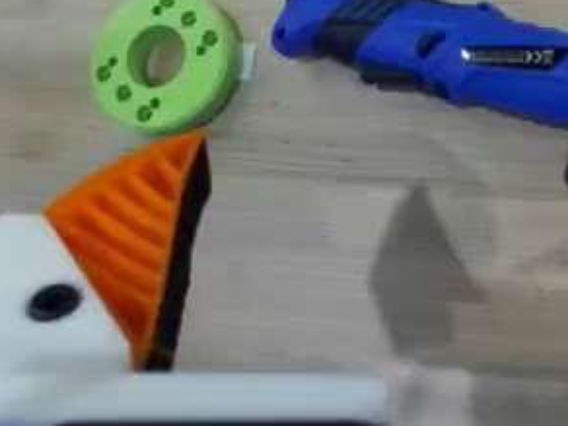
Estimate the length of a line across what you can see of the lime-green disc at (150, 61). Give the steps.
Actual size ≈ 9.0 cm
Endpoints: (92, 61), (240, 61)
Size in the image = 240 − 92 = 148 px
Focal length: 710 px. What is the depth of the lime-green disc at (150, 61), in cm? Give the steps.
Depth = focal length × actual size / size in the image = 710 × 9.0 / 148 = 43.2 cm
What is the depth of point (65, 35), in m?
0.456
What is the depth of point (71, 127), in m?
0.441
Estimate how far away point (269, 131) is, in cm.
41.3
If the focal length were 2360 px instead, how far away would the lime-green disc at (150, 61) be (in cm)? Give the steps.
Depth = focal length × actual size / size in the image = 2360 × 9.0 / 148 = 143.5 cm
